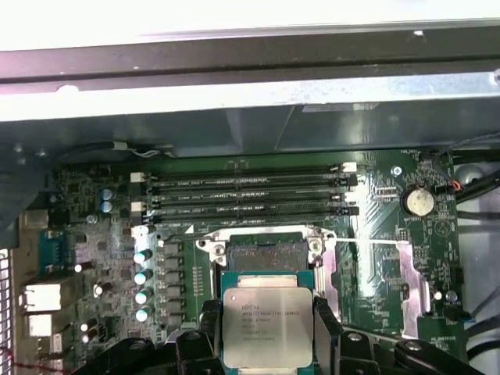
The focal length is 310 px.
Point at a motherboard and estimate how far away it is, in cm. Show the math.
Position in the image: (143, 237)
Opposite edges: (38, 264), (458, 253)
Size in pixels = sqrt((458 - 38)^2 + (264 - 253)^2) = 420 px
Real size: about 30.5 cm
Depth = focal length * real size / size in pixels = 310 * 30.5 / 420 = 22.5 cm
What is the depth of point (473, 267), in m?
0.241
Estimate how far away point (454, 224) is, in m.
0.229
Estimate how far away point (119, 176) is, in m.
0.231
